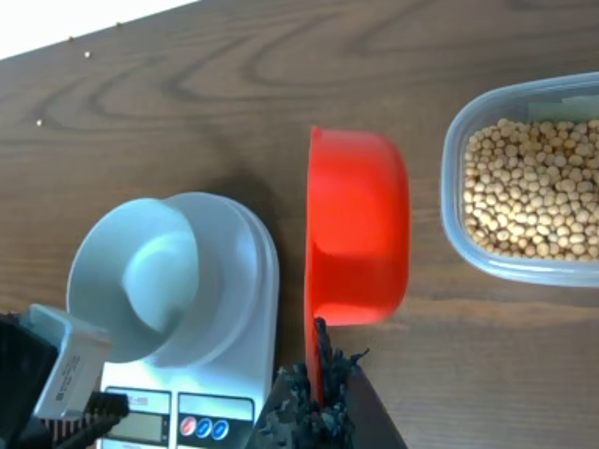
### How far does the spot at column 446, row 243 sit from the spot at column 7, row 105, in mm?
576

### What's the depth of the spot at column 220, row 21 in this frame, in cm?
52.8

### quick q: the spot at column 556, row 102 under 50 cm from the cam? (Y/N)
Y

